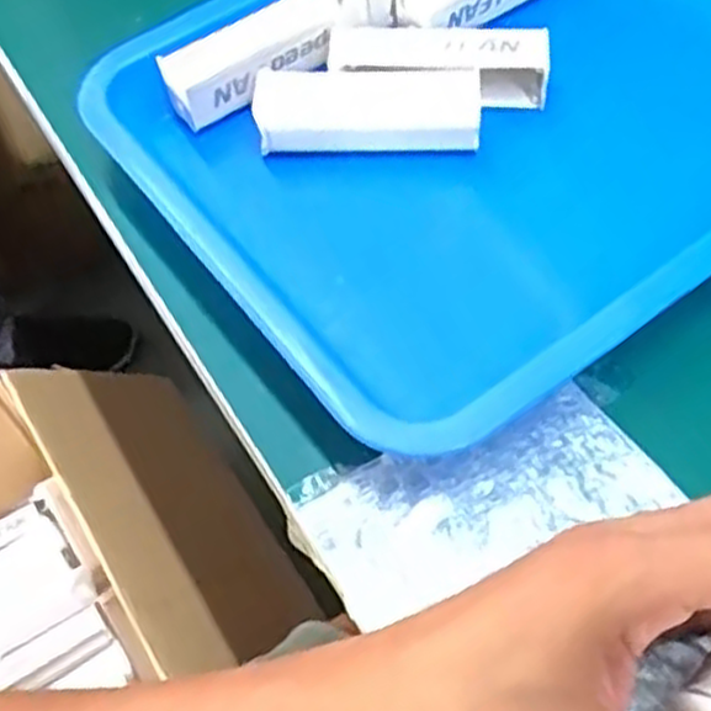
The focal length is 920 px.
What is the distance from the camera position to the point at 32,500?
87.9 centimetres

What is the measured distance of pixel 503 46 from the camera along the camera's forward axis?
16.77 inches

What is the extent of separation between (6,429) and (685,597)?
2.210 feet

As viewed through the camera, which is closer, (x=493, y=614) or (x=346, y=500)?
(x=493, y=614)

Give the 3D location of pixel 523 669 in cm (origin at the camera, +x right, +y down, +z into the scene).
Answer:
(4.4, 8.2, 23.8)

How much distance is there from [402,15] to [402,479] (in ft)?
0.81

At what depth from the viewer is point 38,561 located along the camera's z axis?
2.840 ft

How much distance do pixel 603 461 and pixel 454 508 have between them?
2.27 inches

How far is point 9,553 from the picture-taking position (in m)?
0.87

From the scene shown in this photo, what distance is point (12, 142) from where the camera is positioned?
109.8 centimetres

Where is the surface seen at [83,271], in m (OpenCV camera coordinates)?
(-0.365, -0.112, 1.241)

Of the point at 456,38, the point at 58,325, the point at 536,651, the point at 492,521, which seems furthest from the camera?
the point at 58,325

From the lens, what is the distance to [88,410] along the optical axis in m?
0.79

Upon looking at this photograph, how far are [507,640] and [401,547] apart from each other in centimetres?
8.8

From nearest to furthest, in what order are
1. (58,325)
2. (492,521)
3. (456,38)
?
(492,521) < (456,38) < (58,325)

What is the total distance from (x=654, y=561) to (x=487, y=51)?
0.885 ft

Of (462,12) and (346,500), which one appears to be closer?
(346,500)

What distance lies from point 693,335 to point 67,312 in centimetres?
102.2

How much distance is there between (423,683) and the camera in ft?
0.81

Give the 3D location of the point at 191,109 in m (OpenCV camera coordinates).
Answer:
(-0.076, -0.114, 0.428)

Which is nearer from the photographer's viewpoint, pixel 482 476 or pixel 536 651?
pixel 536 651

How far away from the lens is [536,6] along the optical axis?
0.48 metres

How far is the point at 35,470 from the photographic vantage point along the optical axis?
2.789 ft
